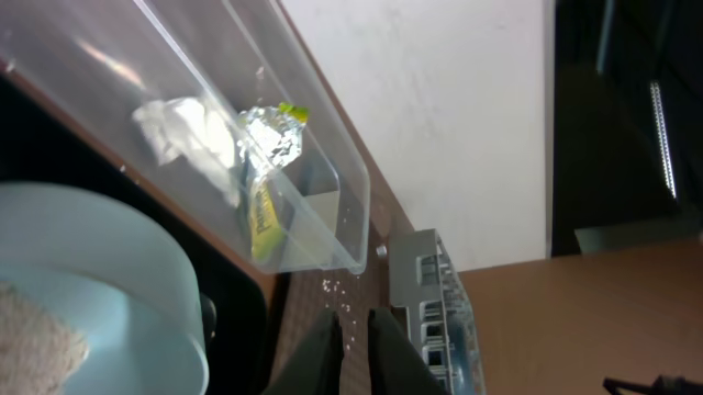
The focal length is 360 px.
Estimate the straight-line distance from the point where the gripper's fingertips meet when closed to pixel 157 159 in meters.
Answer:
0.20

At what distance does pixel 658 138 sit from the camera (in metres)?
0.97

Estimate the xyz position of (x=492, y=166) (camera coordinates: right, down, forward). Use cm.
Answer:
(31.6, -7.2, 81.5)

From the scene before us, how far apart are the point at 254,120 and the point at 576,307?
115.4 centimetres

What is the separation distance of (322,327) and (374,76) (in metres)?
0.59

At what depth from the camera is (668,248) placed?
42.92 inches

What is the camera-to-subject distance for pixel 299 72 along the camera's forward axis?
30.6 centimetres

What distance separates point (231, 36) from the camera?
284 mm

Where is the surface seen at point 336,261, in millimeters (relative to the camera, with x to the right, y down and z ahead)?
(-15, 53, 296)

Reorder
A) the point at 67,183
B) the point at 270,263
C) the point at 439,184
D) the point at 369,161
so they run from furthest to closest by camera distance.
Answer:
1. the point at 439,184
2. the point at 369,161
3. the point at 270,263
4. the point at 67,183

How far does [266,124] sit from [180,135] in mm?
75

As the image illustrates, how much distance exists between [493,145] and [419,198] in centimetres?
23.2

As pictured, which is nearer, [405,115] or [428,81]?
[428,81]

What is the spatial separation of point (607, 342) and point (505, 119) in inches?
30.24

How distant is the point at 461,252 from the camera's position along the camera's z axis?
45.43 inches

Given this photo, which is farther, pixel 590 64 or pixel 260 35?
pixel 590 64

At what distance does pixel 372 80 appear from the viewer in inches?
24.70

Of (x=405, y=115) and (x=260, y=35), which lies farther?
(x=405, y=115)

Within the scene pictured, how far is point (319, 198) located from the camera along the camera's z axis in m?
0.40

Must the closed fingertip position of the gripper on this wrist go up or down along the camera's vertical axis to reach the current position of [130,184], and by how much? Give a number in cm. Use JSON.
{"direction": "up", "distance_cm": 4.1}

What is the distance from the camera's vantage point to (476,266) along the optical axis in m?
1.23

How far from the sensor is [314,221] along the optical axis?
256 millimetres

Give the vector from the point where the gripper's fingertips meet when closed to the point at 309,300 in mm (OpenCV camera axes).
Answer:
(-50, 83, 312)

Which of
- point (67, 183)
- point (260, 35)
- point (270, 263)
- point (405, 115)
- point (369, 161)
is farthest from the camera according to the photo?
point (369, 161)

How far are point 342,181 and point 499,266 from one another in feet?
3.35

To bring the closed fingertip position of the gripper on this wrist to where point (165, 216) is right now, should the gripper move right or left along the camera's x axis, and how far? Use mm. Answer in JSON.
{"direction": "left", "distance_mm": 115}

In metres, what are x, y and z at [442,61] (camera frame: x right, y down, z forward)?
(0.147, -0.228, 0.597)
